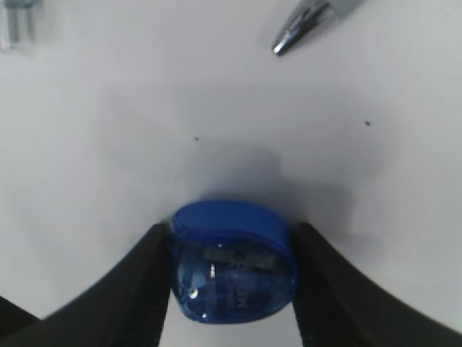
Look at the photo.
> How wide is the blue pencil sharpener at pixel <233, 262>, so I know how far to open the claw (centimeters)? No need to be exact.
4
